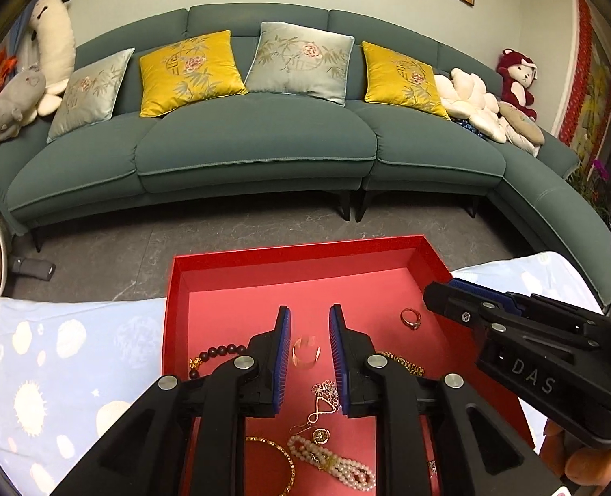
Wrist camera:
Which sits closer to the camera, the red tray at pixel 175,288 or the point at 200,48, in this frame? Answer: The red tray at pixel 175,288
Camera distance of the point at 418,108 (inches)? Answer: 35.6 inches
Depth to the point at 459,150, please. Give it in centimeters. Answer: 74.5 centimeters
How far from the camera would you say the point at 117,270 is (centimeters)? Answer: 67.7 centimeters
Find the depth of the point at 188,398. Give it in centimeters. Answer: 6.3 centimeters
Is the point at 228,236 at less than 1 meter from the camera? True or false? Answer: True
